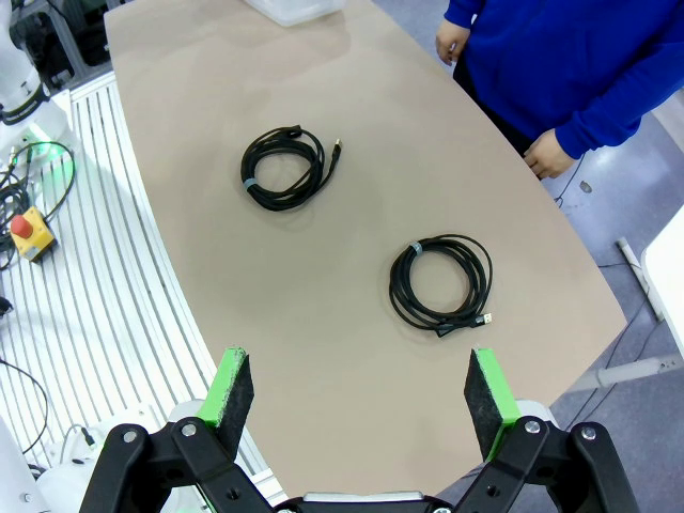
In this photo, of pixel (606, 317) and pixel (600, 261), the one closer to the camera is pixel (606, 317).
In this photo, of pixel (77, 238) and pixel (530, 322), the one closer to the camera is pixel (530, 322).
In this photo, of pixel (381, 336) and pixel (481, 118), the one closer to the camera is pixel (381, 336).
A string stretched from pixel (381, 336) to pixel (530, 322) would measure 22.9 cm.
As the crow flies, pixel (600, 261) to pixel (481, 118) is 143.5 cm.
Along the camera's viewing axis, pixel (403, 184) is 57.7 cm out.
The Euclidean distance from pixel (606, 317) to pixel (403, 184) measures 41.0 cm.
